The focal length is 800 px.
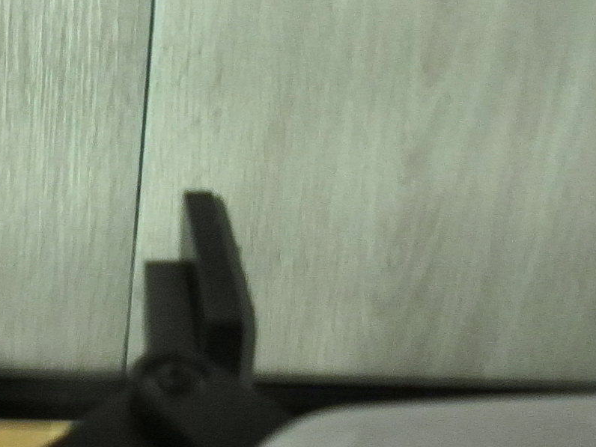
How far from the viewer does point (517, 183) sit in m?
0.453

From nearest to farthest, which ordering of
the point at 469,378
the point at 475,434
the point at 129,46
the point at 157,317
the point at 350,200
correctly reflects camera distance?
1. the point at 475,434
2. the point at 157,317
3. the point at 129,46
4. the point at 350,200
5. the point at 469,378

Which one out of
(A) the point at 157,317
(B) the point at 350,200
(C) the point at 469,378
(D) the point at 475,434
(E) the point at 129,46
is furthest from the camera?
(C) the point at 469,378

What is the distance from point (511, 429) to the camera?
87 millimetres

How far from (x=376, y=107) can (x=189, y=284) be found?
29.9 cm

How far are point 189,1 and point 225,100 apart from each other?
5.1 cm

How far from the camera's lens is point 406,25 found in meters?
0.405

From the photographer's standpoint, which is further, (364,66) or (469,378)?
(469,378)

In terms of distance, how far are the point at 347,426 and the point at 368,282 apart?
0.371 metres

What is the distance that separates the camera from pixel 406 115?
0.423m

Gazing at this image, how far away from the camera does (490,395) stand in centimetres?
49.8

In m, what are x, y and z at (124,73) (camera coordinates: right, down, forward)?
(-0.082, -0.072, 0.377)

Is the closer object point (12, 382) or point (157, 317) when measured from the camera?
point (157, 317)

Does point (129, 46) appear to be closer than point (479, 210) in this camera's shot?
Yes

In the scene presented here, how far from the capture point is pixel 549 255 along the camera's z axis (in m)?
0.476

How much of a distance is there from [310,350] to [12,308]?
16.6 centimetres

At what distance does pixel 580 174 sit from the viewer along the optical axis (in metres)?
0.461

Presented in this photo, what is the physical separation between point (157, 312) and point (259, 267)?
30.9cm

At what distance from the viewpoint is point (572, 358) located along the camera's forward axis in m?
0.507

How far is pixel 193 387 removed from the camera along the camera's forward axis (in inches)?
4.17

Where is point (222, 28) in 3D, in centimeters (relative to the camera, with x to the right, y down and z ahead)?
(-3.6, -9.2, 38.2)

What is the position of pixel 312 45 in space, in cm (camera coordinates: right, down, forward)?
(0.6, -8.5, 39.6)

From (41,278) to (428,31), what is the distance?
0.228m
